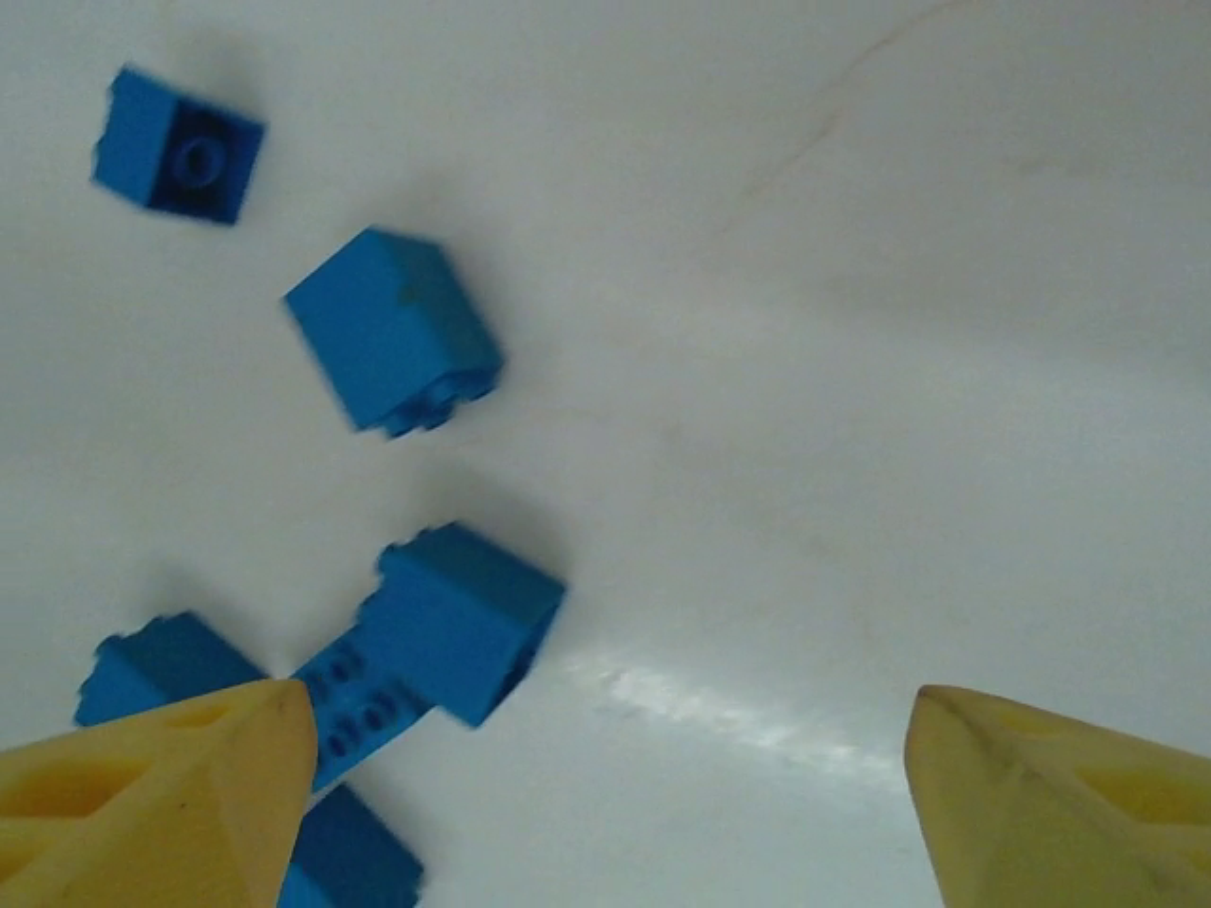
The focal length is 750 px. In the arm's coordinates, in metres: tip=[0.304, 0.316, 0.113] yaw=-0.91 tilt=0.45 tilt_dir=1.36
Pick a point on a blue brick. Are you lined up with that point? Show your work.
Blue brick: at (460, 613)
Where the gripper would land: (726, 539)
Error right in the image ≈ -0.058 m
Error up in the image ≈ -0.016 m
Image right, in the arm's axes = (cos(yaw), sin(yaw)) = (cos(-0.91), sin(-0.91)) = (0.614, -0.790)
Image up, in the arm's axes = (-sin(yaw), cos(yaw)) = (0.790, 0.614)
Move = error right × image right + error up × image up = -0.058 × (0.614, -0.790) + (-0.016) × (0.790, 0.614) = (-0.048, 0.036) m
Goal = tip + move = (0.304, 0.316) + (-0.048, 0.036) = (0.256, 0.352) m
Length of the move = √((-0.048)² + 0.036²) = 0.060 m
Lined up (within 0.02 m)? 0.060 ≥ 0.02, so no
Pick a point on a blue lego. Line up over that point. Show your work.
Blue lego: at (175, 152)
Where the gripper would land: (726, 539)
Error right in the image ≈ -0.139 m
Error up in the image ≈ 0.098 m
Image right, in the arm's axes = (cos(yaw), sin(yaw)) = (cos(-0.91), sin(-0.91)) = (0.614, -0.790)
Image up, in the arm's axes = (-sin(yaw), cos(yaw)) = (0.790, 0.614)
Move = error right × image right + error up × image up = -0.139 × (0.614, -0.790) + 0.098 × (0.790, 0.614) = (-0.008, 0.170) m
Goal = tip + move = (0.304, 0.316) + (-0.008, 0.170) = (0.296, 0.486) m
Length of the move = √((-0.008)² + 0.170²) = 0.170 m
Already lined up (within 0.02 m)? 0.170 ≥ 0.02, so no
